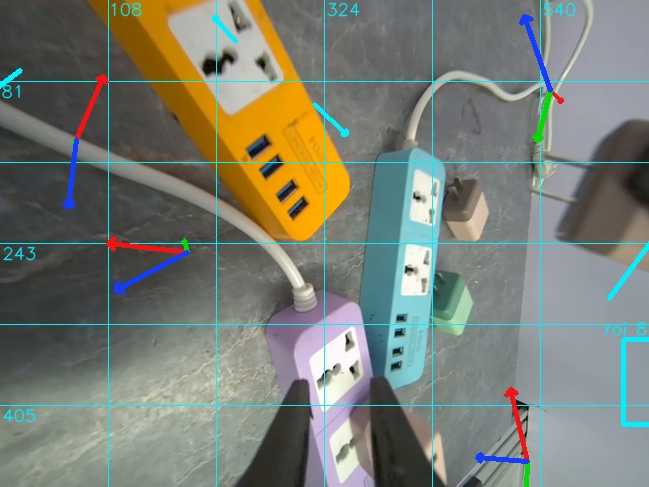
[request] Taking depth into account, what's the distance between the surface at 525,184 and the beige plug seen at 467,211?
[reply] It's about 255 mm.
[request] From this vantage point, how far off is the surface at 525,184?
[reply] Somewhere near 416 mm.
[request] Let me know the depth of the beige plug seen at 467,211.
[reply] It's about 249 mm away.
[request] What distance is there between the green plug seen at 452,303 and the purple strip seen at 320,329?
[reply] Approximately 151 mm.
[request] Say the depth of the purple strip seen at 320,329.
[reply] Its depth is about 147 mm.
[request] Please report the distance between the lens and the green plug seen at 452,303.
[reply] Depth: 241 mm.
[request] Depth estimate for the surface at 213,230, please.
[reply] The surface at 213,230 sits about 140 mm away.
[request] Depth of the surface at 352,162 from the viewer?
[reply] It's 193 mm away.
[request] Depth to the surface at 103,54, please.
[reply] 110 mm.
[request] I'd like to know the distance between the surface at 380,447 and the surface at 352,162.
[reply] Roughly 159 mm in a straight line.
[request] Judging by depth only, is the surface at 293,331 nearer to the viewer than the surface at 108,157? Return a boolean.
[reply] false
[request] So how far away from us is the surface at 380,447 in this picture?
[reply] About 74 mm from the camera.
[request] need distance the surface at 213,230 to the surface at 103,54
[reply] Looks like 77 mm.
